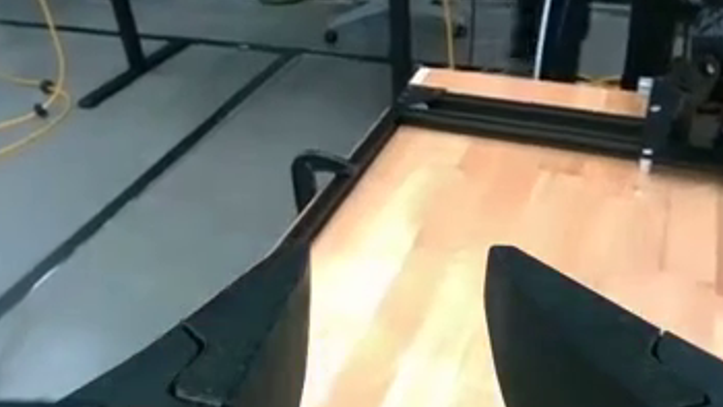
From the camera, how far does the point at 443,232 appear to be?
700 mm

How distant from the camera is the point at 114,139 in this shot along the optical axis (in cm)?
261.6

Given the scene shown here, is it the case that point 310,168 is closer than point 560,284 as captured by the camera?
No

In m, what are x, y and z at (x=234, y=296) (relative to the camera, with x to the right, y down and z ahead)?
(-0.016, 0.012, 0.085)

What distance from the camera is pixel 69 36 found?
11.658 feet

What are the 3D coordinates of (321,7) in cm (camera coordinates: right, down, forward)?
(-22.1, -106.9, 356.9)

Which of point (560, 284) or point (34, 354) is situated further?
point (34, 354)

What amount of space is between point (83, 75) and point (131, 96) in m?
0.410

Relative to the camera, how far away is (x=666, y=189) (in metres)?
0.733

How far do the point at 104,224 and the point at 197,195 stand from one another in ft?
1.038

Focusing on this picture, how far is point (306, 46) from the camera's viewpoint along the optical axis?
10.408 feet

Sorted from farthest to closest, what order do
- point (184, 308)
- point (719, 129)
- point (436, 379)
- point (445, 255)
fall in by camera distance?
point (184, 308) > point (719, 129) > point (445, 255) > point (436, 379)

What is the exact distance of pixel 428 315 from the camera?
61.1cm

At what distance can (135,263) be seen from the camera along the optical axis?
2009mm

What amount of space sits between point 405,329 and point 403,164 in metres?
0.263

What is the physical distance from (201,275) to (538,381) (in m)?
1.933

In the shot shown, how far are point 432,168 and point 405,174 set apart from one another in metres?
0.034

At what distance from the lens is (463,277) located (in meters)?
0.645

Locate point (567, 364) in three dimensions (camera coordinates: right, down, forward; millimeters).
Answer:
(23, 18, 79)

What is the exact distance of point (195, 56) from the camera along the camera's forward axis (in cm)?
319.1

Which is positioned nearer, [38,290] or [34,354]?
[34,354]

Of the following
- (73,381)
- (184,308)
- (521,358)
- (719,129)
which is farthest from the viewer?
(184,308)

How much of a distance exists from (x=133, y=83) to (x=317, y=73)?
33.70 inches
